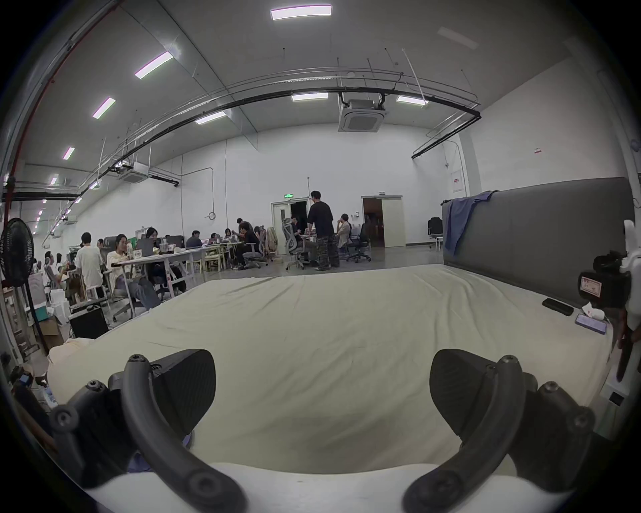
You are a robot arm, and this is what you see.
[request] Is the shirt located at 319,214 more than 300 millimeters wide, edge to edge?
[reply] Yes
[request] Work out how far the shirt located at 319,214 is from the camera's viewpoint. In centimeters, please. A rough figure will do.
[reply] ~390 centimeters
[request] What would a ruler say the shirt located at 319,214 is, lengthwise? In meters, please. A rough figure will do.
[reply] ~0.75 meters
